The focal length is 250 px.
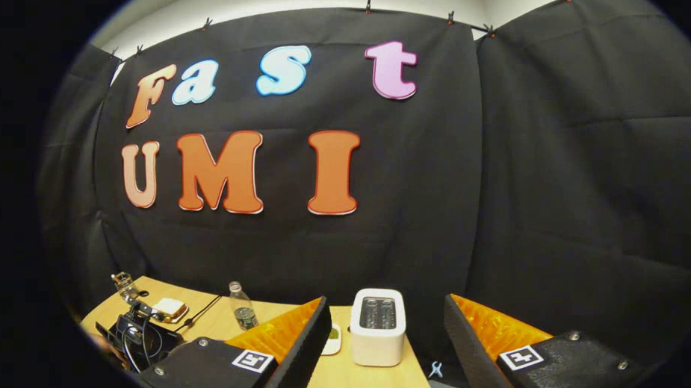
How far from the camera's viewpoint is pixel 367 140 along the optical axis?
802mm

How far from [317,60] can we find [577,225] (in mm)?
1003

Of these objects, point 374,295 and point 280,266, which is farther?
point 280,266

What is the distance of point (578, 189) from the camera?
17.80 inches

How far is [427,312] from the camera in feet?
2.865

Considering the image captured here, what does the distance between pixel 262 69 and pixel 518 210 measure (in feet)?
3.382

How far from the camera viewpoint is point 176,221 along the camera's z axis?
0.770 m

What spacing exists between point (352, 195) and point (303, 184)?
166mm

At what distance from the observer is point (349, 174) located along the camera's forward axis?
0.817 m

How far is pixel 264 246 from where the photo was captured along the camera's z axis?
82.0cm

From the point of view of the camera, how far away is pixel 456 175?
0.820 meters

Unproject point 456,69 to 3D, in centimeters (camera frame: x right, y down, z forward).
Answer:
(40.8, -56.9, 77.8)

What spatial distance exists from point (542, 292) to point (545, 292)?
0.47 inches

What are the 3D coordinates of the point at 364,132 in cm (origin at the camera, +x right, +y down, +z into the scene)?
(5.8, -23.4, 79.5)

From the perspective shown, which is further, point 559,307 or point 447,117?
point 447,117

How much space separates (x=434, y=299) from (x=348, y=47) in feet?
3.731

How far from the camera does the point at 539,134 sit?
1.948ft

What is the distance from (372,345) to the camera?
0.433 m

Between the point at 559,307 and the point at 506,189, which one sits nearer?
the point at 559,307

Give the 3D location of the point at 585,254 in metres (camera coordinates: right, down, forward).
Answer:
(0.636, 0.172, 0.402)

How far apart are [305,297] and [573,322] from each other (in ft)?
3.085
